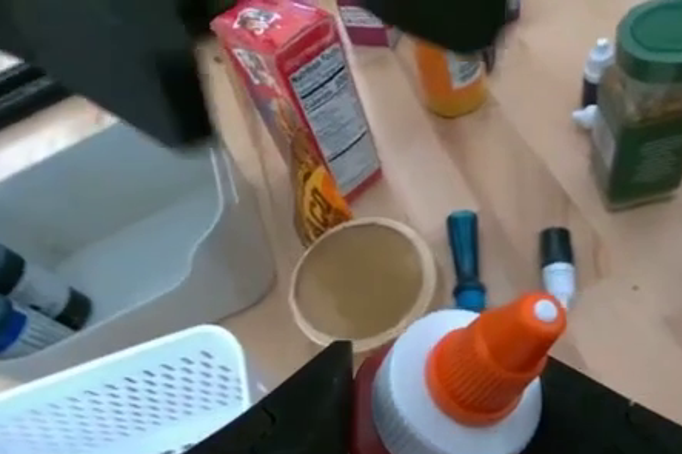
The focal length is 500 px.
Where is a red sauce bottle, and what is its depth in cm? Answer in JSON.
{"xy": [447, 402], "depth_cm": 7.5}
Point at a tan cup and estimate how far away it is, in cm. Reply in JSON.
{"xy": [362, 283], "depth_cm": 19.8}
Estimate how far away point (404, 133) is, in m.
0.38
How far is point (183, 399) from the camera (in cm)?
27.2
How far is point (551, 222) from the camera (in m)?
0.31
